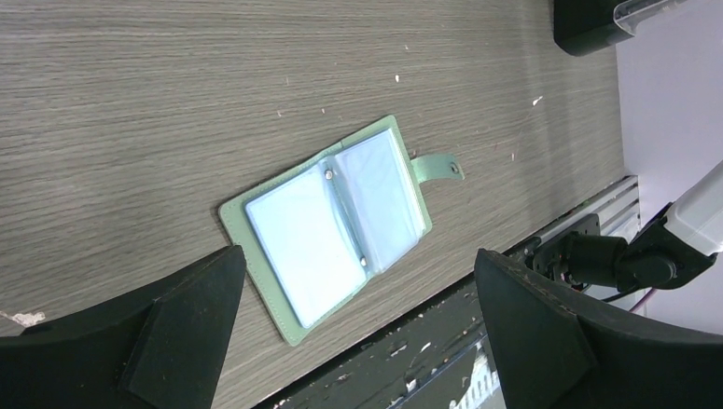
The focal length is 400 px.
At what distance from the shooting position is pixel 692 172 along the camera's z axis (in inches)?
25.49

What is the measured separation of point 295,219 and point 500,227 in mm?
256

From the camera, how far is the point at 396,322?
1.095 ft

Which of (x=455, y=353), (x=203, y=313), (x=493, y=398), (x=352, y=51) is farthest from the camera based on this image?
(x=493, y=398)

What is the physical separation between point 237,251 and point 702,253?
451 mm

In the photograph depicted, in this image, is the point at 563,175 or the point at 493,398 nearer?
the point at 493,398

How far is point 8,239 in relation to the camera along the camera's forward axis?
0.18 m

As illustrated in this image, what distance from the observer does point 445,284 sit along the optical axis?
0.37m

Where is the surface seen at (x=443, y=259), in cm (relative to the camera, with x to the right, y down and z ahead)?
(7.5, 5.0, 36.7)

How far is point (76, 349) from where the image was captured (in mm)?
64

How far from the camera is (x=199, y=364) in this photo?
0.11m

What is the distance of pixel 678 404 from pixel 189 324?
102 millimetres

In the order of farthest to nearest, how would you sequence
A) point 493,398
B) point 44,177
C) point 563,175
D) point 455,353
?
1. point 563,175
2. point 493,398
3. point 455,353
4. point 44,177

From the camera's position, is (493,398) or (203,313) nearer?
(203,313)

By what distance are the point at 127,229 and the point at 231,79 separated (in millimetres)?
102

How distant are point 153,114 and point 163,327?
0.16 metres

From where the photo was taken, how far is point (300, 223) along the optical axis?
0.26m

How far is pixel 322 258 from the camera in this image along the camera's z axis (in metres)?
0.27

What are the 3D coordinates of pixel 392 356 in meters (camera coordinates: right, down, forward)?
(0.025, 0.124, 0.327)

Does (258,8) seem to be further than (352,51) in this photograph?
No

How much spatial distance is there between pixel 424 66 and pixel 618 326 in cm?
30.8

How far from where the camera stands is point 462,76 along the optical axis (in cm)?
38.0

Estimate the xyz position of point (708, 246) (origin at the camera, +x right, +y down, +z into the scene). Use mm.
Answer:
(336, 41, 382)
